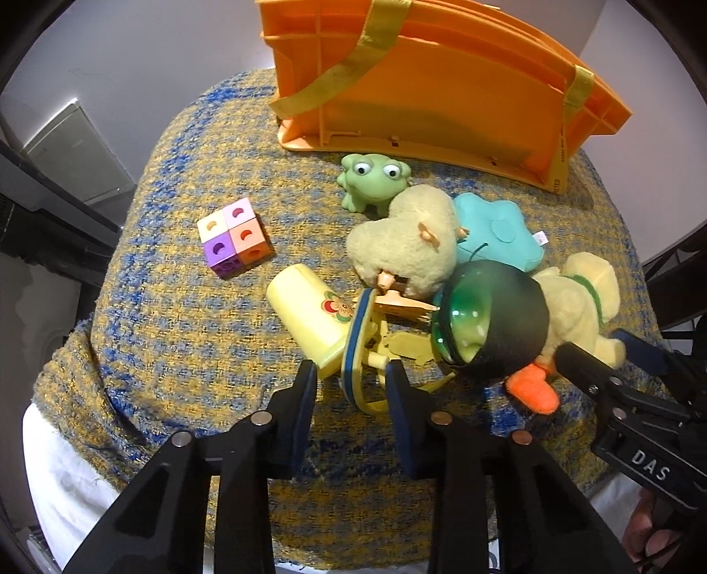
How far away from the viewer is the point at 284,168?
203mm

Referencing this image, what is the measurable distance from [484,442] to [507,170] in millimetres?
244

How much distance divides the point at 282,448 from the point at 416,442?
1.58 inches

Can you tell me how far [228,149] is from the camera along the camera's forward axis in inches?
8.00

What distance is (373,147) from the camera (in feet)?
0.664

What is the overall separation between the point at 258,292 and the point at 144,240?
0.111m

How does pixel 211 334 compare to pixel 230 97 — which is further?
pixel 230 97

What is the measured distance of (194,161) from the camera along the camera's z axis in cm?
19.3

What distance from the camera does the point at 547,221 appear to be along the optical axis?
8.10 inches

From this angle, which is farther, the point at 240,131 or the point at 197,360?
the point at 240,131

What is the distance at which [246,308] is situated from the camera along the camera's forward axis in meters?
0.165

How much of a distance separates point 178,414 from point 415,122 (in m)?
0.277

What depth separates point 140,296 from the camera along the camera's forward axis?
0.152 metres

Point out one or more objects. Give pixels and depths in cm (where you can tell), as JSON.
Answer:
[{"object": "pastel block cube", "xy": [236, 235], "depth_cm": 15.7}, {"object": "green frog", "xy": [376, 176]}, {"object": "pale yellow bottle", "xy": [309, 315]}, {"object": "beige plush chick", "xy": [407, 238]}, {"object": "orange crate", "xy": [442, 84]}]

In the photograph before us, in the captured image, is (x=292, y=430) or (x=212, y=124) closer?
(x=292, y=430)

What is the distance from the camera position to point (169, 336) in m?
0.150

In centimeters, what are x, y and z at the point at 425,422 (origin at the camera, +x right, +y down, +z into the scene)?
(2.4, 3.9, 7.9)

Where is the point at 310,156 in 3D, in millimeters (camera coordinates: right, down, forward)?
(-36, -123, 208)
